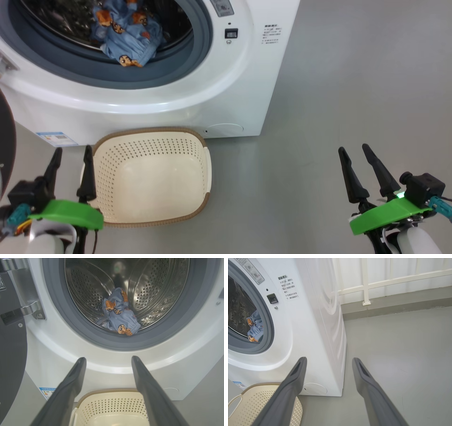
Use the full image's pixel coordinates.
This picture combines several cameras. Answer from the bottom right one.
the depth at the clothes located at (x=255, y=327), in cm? 38.9 centimetres.
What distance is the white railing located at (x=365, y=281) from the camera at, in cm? 91.4 centimetres.
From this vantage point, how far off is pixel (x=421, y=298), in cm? 94.5 centimetres.
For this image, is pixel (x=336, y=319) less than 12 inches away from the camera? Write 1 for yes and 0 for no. 0
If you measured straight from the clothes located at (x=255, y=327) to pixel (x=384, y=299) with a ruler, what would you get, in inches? 40.5 inches.
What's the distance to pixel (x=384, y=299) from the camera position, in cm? 106.2 centimetres.
